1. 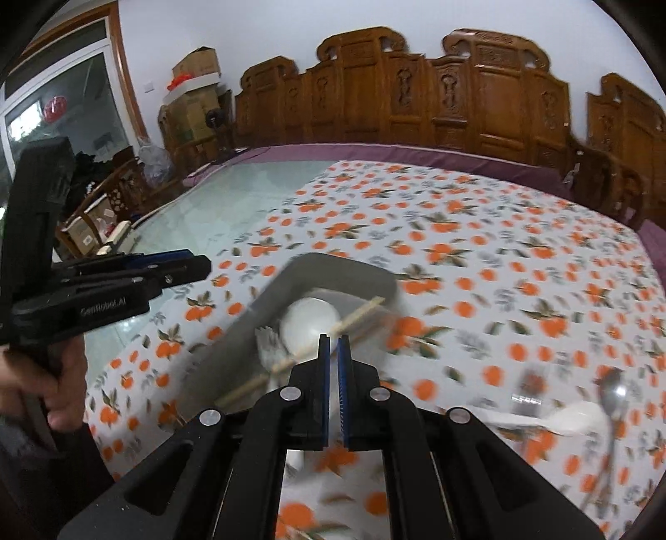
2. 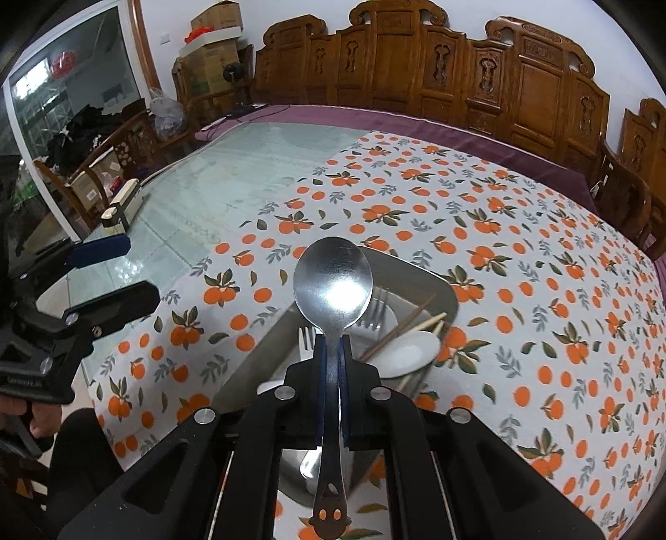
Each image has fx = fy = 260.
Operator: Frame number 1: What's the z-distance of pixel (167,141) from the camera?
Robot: roughly 58.7 inches
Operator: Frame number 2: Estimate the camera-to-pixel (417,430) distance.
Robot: roughly 2.4 inches
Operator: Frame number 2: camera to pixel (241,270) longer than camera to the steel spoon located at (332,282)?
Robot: yes
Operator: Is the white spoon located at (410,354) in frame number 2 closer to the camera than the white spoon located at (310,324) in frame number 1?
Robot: yes
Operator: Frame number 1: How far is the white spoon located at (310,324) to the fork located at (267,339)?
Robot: roughly 1.9 inches
